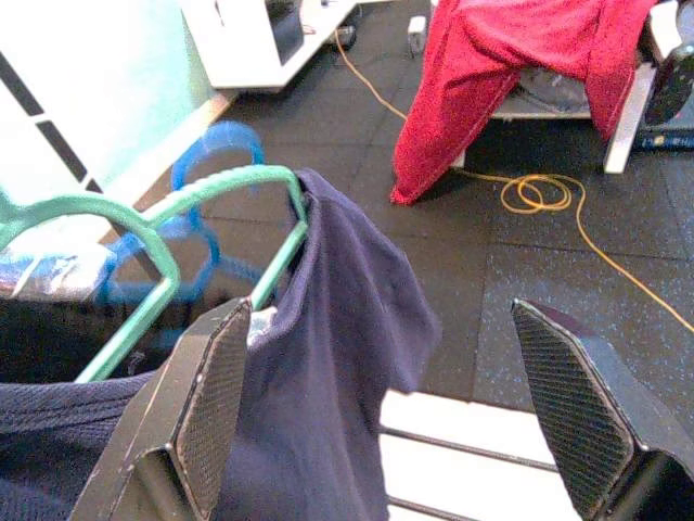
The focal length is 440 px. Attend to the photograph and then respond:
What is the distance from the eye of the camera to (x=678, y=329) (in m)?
0.86

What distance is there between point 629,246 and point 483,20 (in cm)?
61.8

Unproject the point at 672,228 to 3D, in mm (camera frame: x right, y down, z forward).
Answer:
(767, -49, 1029)

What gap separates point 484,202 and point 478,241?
0.520 ft

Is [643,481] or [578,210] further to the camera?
[578,210]

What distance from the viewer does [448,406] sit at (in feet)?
2.67

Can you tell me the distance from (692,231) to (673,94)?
1.097ft

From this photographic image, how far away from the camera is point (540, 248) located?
1.05 metres

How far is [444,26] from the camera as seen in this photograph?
3.534 feet

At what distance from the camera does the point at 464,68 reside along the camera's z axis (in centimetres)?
100.2

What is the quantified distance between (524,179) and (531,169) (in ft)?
0.17

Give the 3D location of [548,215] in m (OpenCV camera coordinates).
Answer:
(0.516, -0.088, 1.124)

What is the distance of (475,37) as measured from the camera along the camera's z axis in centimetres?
98.6

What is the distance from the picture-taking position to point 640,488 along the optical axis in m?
0.07

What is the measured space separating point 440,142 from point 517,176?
12.07 inches

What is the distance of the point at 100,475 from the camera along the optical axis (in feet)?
0.21

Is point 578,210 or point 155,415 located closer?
point 155,415

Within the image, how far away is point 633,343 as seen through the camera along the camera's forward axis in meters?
0.85

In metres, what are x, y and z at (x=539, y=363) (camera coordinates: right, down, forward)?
(0.043, 0.025, 0.098)

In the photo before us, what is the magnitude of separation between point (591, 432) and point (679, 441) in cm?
1.2

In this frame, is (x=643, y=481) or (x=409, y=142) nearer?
(x=643, y=481)
